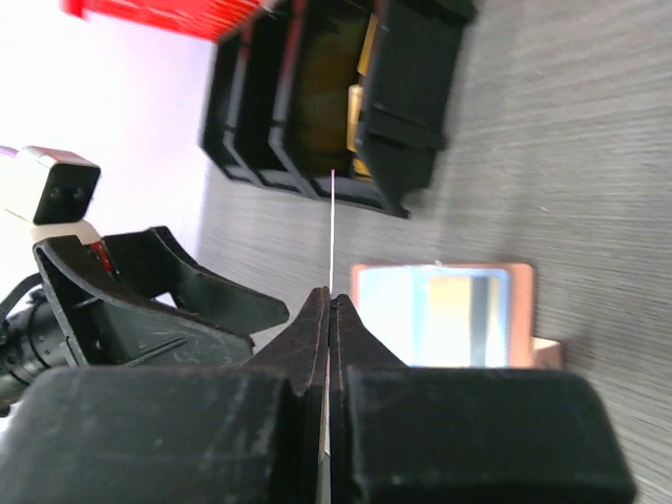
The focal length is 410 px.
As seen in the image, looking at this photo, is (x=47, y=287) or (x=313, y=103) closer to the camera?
(x=47, y=287)

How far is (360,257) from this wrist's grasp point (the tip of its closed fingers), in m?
0.212

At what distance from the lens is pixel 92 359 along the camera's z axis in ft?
0.685

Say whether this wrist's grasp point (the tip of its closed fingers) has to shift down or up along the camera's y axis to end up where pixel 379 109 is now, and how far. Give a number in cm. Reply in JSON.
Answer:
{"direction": "up", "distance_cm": 10.4}

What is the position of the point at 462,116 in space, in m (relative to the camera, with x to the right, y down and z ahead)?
(0.086, -0.093, 0.281)

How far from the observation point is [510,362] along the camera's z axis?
0.757ft

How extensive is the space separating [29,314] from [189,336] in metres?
0.117

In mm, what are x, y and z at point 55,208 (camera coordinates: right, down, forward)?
(-172, -26, 248)

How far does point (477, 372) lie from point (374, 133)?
0.233 metres

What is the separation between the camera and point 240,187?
24.05 inches

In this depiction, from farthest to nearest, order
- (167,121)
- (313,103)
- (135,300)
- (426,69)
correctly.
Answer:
(167,121)
(313,103)
(426,69)
(135,300)

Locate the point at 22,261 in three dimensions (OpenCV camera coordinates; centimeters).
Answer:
(-51.8, 1.7, 66.8)

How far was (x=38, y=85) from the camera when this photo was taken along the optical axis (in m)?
0.650

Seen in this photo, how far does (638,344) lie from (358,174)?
23.8cm

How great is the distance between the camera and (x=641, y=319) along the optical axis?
18.5 centimetres

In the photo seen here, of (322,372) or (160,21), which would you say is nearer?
(322,372)

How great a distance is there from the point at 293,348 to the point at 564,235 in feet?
0.602

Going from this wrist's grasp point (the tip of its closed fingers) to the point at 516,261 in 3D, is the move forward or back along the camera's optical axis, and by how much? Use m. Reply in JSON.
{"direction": "forward", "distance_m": 0.089}

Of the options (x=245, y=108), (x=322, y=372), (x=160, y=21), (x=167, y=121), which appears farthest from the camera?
(x=167, y=121)

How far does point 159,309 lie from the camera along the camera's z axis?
0.710ft

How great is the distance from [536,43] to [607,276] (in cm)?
14.3

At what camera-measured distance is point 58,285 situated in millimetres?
208

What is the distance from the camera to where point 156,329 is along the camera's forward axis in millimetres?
216

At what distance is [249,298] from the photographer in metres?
0.290

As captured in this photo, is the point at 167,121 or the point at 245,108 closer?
the point at 245,108

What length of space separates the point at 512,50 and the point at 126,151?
2.241 ft

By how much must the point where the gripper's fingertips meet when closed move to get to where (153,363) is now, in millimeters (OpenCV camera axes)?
(-95, 42, 68)
